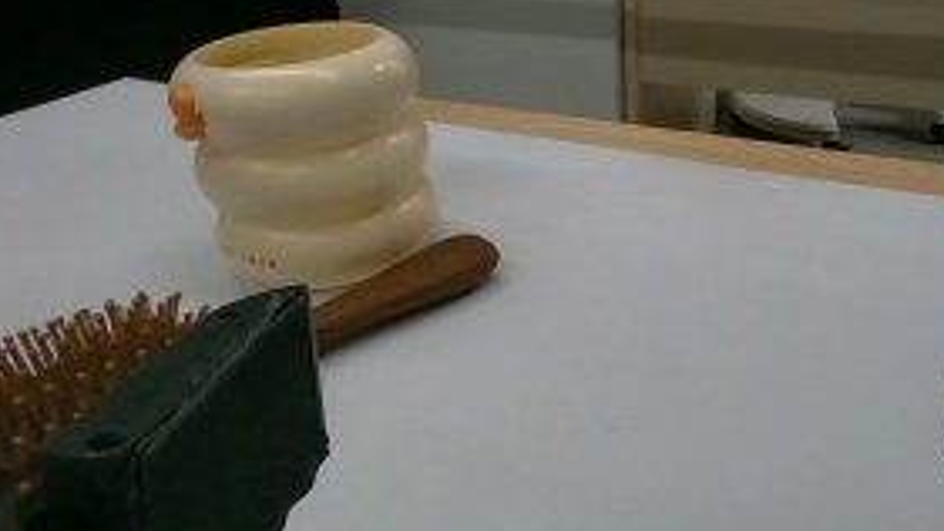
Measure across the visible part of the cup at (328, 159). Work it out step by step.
True size ≈ 9.7 cm
Edge pixels: (202, 188), (428, 138)
Size in the image = sqrt((428 - 202)^2 + (188 - 138)^2) = 231 px
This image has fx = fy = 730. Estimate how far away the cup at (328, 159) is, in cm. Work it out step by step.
Distance = focal length * true size / size in the image = 730 * 9.7 / 231 = 30.7 cm
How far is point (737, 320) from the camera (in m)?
0.29
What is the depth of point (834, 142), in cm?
185.2
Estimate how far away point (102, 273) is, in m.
0.35
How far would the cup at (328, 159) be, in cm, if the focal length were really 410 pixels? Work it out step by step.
Distance = focal length * true size / size in the image = 410 * 9.7 / 231 = 17.2 cm
